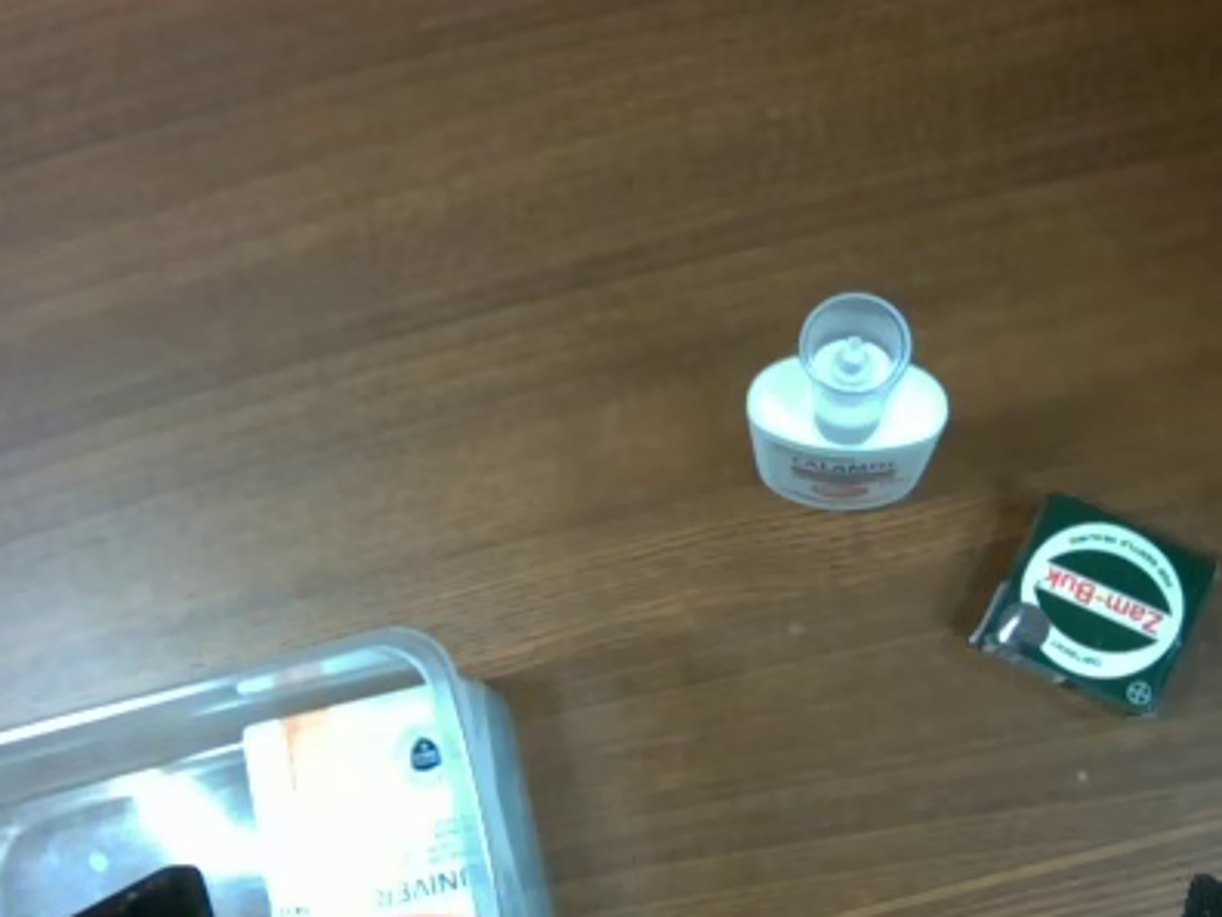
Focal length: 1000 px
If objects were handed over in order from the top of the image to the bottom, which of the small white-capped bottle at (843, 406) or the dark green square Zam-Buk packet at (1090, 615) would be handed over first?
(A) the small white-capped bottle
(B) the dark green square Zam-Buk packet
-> (A)
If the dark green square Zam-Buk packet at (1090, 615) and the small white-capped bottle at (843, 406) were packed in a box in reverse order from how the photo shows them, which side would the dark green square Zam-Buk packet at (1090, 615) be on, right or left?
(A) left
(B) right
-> (A)
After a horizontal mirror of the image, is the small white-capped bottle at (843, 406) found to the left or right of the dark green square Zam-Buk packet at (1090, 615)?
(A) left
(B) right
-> (B)
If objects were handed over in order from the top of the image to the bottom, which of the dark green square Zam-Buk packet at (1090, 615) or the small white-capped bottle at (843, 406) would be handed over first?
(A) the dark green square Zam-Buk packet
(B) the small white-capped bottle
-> (B)
